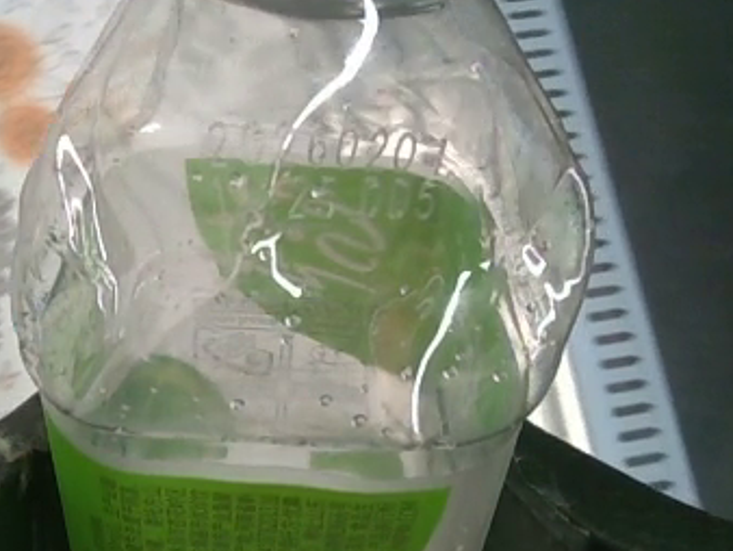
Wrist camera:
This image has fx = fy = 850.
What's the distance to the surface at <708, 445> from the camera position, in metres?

0.399

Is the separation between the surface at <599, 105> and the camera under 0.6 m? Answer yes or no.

yes

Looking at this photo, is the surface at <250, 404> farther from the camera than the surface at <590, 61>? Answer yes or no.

no

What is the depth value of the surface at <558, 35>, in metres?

0.437

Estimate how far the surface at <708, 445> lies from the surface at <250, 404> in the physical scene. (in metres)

0.367

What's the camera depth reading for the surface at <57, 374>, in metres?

0.077

